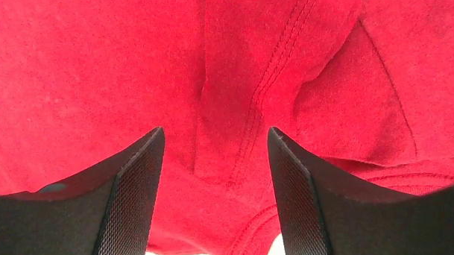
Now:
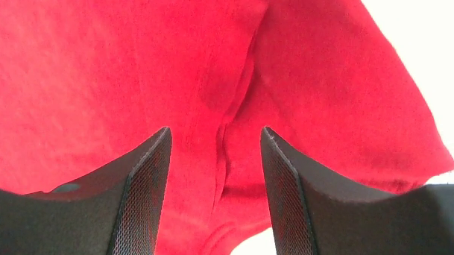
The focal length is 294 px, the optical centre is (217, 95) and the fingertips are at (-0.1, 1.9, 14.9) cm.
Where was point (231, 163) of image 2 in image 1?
[300, 133]
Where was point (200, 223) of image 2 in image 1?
[251, 202]
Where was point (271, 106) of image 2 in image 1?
[369, 62]
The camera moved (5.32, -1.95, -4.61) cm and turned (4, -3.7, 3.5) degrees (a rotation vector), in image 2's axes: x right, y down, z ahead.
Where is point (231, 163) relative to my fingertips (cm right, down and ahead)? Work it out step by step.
In image 1: (300, 133)
Lens distortion: small
Without the rotation = (300, 133) rotated by (-4, 3.7, -3.5) degrees = (325, 149)
Shift in x = 325 - 231 = 94 px
Pixels from centre = 325 - 217 = 108 px
Depth = (focal length × move right - pixels from centre × move ahead) / shift = (294 × 5.32 - 108 × (-4.61)) / 94 = (1564.08 - (-497.88)) / 94 = 2061.96 / 94 = 21.9 cm
Right of the camera = (x - centre x) × depth / focal length = (231 - 217) × 21.9 / 294 = 1.0 cm
Down from the camera = (y - centre y) × depth / focal length = (163 - 95) × 21.9 / 294 = 5.1 cm
From the fingertips = (right, down, depth) - fingertips = (1.0, 5.1, 21.9) - (-0.1, 1.9, 14.9) = (1.1, 3.2, 7.0) cm
Would closing now pinch that exact spot? no
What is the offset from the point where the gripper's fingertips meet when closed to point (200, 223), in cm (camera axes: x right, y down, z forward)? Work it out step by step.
In image 1: (251, 202)
Lens distortion: small
Without the rotation = (251, 202) rotated by (-4, 3.7, -3.5) degrees = (279, 224)
Shift in x = 279 - 200 = 79 px
Pixels from centre = 279 - 217 = 62 px
Depth = (focal length × move right - pixels from centre × move ahead) / shift = (294 × 5.32 - 62 × (-4.61)) / 79 = (1564.08 - (-285.82)) / 79 = 1849.9 / 79 = 23.4 cm
Right of the camera = (x - centre x) × depth / focal length = (200 - 217) × 23.4 / 294 = -1.4 cm
Down from the camera = (y - centre y) × depth / focal length = (223 - 95) × 23.4 / 294 = 10.2 cm
From the fingertips = (right, down, depth) - fingertips = (-1.4, 10.2, 23.4) - (-0.1, 1.9, 14.9) = (-1.3, 8.3, 8.5) cm
Would closing now pinch that exact spot? no
